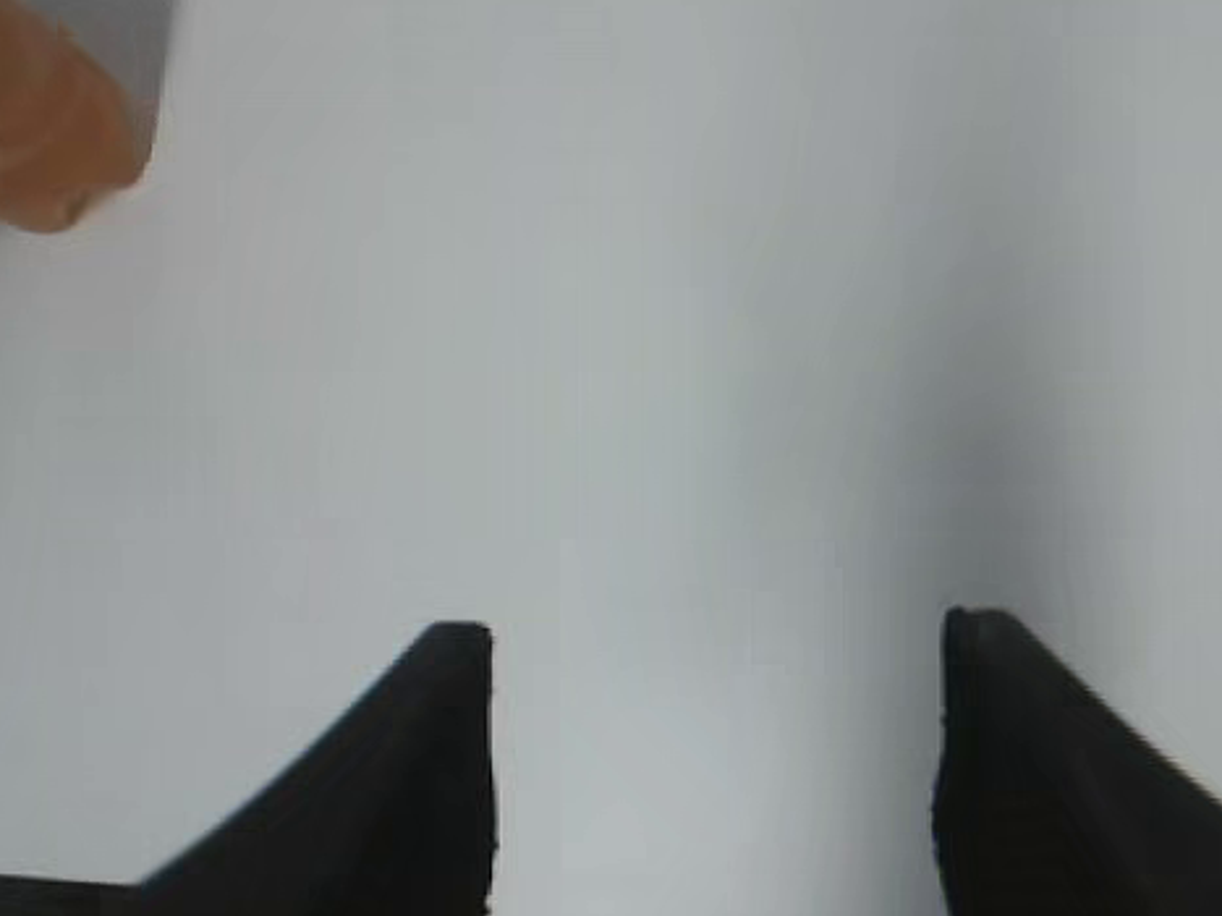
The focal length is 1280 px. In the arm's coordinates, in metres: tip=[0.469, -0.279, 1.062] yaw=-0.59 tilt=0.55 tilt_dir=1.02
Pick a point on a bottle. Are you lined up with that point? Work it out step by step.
Bottle: pixel (37, 124)
Going straight down, the gripper lands at: (727, 639)
Gap right in the image ≈ -0.197 m
Gap up in the image ≈ 0.151 m
Image right, in the arm's axes = (cos(yaw), sin(yaw)) = (cos(-0.59), sin(-0.59)) = (0.831, -0.556)
Image up, in the arm's axes = (-sin(yaw), cos(yaw)) = (0.556, 0.831)
Move = gap right × image right + gap up × image up = -0.197 × (0.831, -0.556) + 0.151 × (0.556, 0.831) = (-0.080, 0.235) m
Target = tip + move = (0.469, -0.279) + (-0.080, 0.235) = (0.389, -0.044) m
Length of the move = √((-0.080)² + 0.235²) = 0.248 m
Lined up (within 0.02 m)? 0.248 ≥ 0.02, so no
